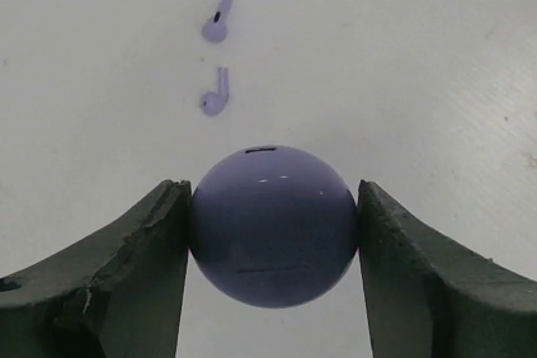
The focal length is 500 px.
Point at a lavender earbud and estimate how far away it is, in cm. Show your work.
Location: (213, 102)
Opposite edges: (206, 114), (228, 76)
Apparent span = √((228 - 206)² + (114 - 76)²) = 44 px
Real span ≈ 2.8 cm
Depth = focal length · real span / apparent span = 500 · 2.8 / 44 = 31.8 cm
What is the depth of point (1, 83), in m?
0.384
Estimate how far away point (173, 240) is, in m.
0.120
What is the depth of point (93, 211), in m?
0.358
